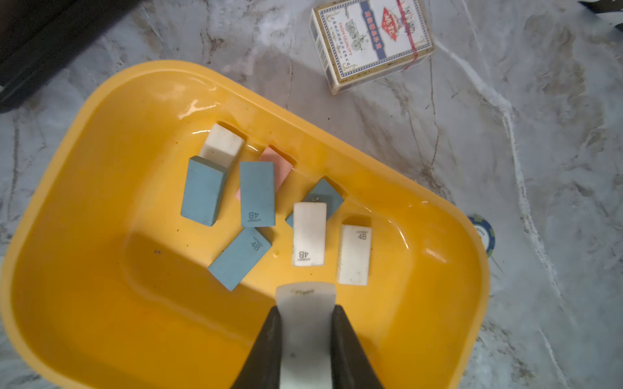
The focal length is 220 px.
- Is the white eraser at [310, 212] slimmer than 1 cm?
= No.
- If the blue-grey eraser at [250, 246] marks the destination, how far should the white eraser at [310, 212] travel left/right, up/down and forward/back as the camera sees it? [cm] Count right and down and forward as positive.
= (-4.5, 2.4, 1.1)
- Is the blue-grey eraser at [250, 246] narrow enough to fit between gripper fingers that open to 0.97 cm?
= No.
